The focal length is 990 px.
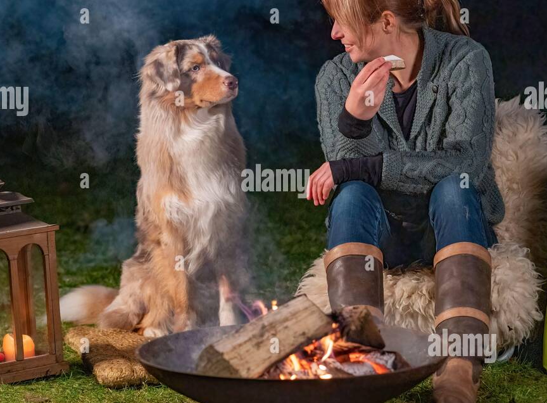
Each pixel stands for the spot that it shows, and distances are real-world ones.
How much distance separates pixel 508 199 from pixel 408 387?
119 cm

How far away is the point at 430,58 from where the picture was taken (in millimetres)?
3101

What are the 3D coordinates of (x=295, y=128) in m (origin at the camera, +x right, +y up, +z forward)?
(0.11, 0.37, 5.00)

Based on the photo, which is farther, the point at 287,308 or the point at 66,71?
the point at 66,71

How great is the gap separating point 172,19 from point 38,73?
2.40ft

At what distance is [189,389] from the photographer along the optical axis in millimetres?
2124

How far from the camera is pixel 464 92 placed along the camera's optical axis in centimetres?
302

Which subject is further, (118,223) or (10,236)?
(118,223)

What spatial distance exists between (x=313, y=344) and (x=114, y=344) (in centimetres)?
127

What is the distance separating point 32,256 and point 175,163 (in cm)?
61

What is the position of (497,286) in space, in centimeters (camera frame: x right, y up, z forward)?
(67, -25, 294)

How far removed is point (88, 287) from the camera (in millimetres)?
3895

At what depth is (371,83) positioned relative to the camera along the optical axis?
2927mm

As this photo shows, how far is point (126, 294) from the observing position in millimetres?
3570

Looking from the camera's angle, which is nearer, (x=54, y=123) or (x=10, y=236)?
(x=10, y=236)

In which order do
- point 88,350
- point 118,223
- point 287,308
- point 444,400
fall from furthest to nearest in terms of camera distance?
point 118,223
point 88,350
point 444,400
point 287,308

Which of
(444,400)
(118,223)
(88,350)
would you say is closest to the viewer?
(444,400)

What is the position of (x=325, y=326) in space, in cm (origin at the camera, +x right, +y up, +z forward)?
(12, -28, 223)

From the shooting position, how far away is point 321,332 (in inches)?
87.6

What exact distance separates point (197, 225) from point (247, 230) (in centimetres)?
20

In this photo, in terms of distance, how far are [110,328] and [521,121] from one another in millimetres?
1595

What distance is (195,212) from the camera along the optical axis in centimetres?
345

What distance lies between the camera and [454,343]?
8.82 feet
